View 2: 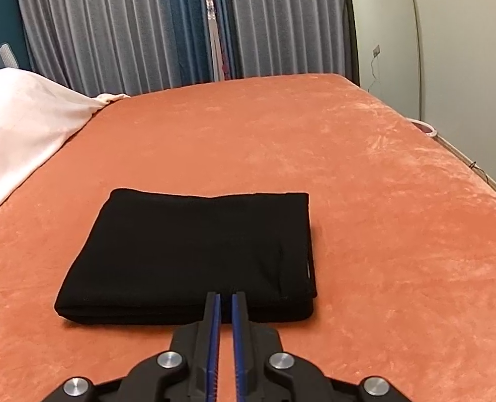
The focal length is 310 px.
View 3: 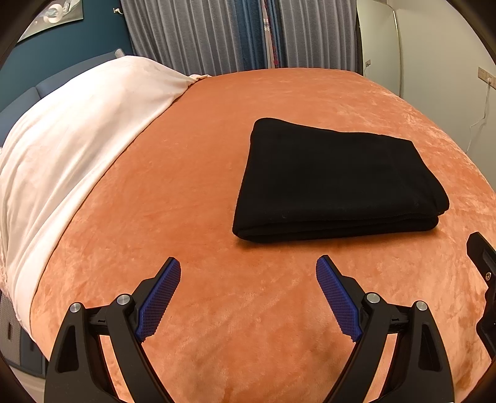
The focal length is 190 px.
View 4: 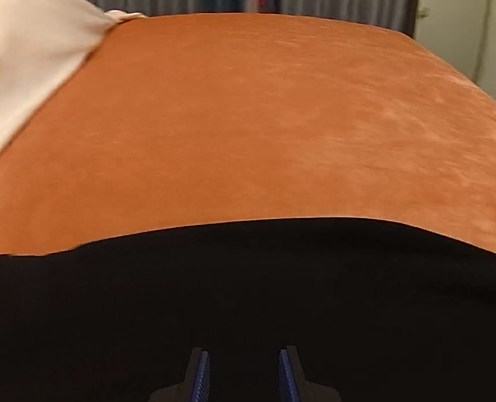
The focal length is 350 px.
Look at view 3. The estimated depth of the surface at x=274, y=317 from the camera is 0.16 m.
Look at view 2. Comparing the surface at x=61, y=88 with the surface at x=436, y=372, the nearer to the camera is the surface at x=436, y=372.
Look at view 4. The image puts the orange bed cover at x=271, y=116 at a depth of 0.56 m.
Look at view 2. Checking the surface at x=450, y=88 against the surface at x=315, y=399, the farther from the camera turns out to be the surface at x=450, y=88.
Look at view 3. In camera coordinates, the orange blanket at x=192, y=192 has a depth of 0.31 m.
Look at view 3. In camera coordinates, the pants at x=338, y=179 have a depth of 0.22 m.
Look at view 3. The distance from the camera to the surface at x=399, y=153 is 0.23 m.
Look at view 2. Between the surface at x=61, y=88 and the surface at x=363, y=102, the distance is 1.25 m.
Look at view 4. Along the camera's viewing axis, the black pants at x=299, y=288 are 0.28 m out.
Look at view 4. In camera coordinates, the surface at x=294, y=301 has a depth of 0.27 m.
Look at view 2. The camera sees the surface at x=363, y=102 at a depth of 0.97 m.
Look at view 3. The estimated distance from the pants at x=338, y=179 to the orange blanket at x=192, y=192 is 0.22 m.
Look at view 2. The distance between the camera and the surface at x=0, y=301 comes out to 0.33 m.
